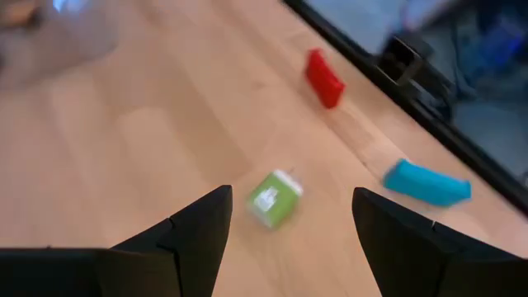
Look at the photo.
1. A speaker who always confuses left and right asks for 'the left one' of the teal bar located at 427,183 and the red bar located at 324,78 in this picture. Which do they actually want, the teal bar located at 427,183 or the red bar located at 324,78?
The teal bar.
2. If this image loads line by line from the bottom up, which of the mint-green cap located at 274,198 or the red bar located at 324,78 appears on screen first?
The mint-green cap.
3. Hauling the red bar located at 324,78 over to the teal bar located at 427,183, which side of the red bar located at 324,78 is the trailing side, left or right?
Left.
